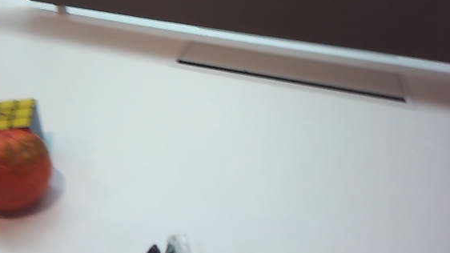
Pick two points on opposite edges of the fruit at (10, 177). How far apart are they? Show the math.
True size: about 7.5 cm
Edges: (10, 130), (10, 210)
Size in the image = 210 - 130 = 80 px
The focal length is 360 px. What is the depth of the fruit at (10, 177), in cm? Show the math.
Depth = focal length * true size / size in the image = 360 * 7.5 / 80 = 33.8 cm
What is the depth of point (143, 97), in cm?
53.6
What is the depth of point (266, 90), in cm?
56.6
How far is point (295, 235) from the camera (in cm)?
34.3
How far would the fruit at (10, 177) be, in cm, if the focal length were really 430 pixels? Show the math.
Depth = focal length * true size / size in the image = 430 * 7.5 / 80 = 40.3 cm
